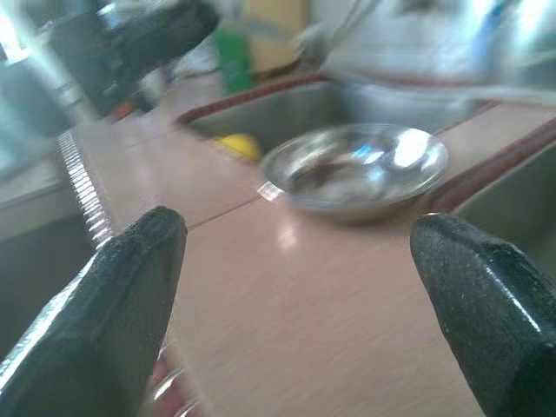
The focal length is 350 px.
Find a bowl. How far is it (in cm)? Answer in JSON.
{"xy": [354, 173], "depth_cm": 31.1}
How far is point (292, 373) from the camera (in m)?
0.161
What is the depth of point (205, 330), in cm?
19.2
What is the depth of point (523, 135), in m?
0.323
